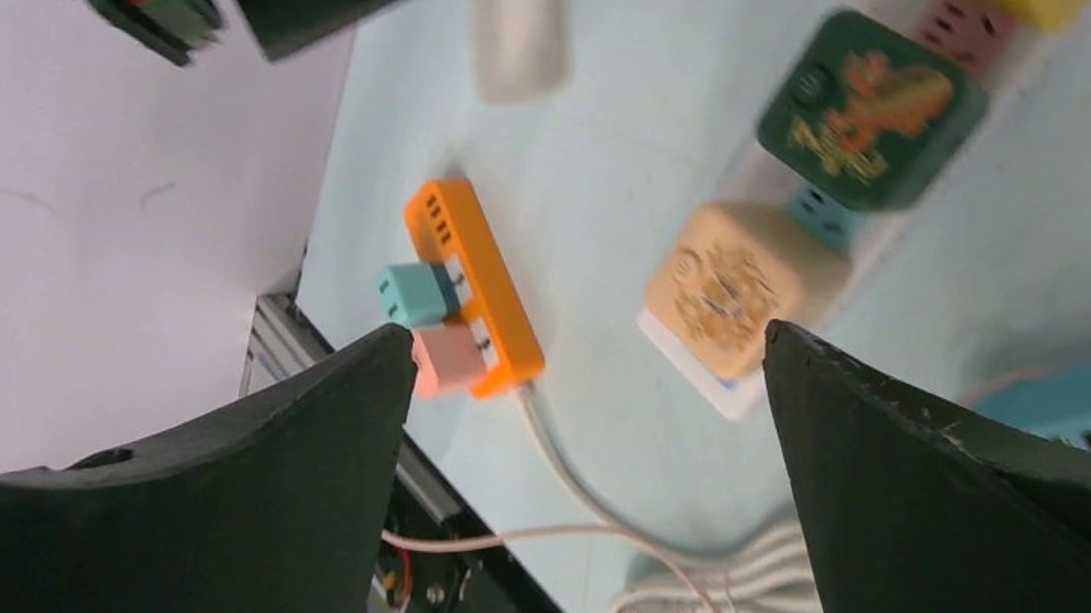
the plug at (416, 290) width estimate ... 0.05 m
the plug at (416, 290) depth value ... 0.43 m
